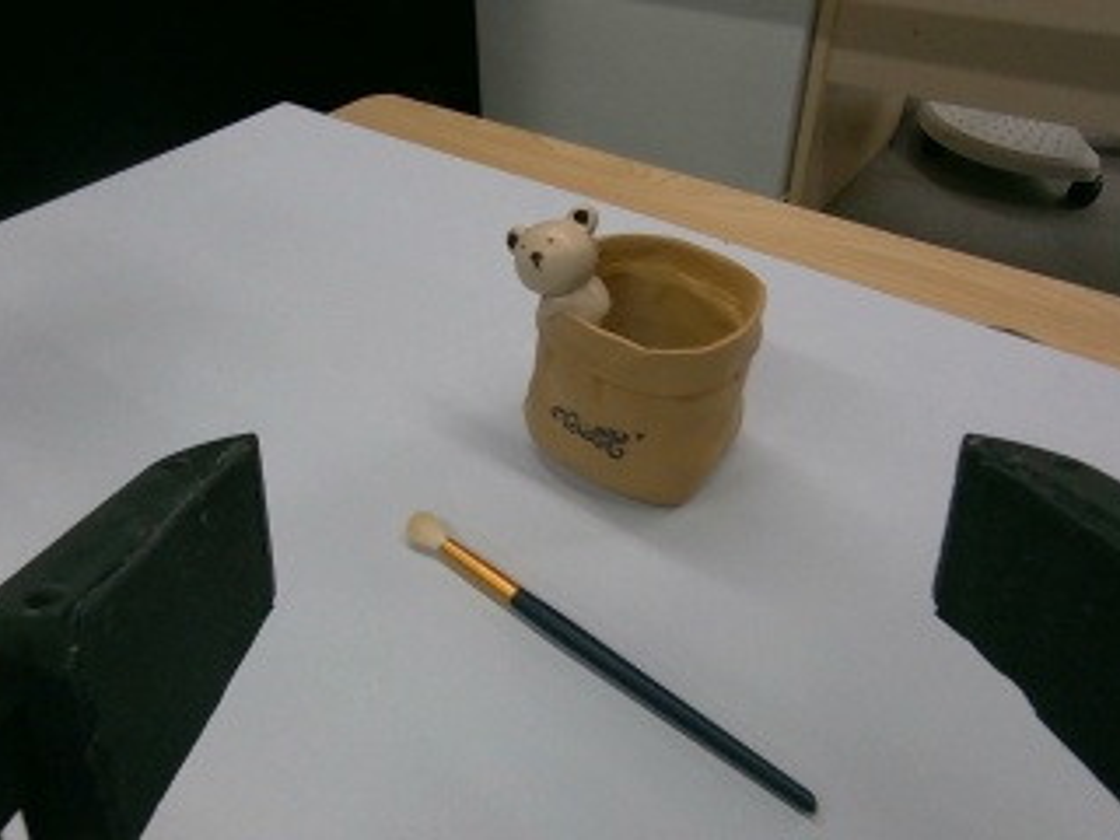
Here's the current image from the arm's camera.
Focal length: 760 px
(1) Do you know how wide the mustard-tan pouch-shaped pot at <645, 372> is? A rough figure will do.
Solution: 72 millimetres
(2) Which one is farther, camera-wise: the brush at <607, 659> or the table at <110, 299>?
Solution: the table
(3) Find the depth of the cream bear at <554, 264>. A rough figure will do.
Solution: 240 millimetres
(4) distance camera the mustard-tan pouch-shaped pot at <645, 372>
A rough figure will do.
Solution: 242 millimetres
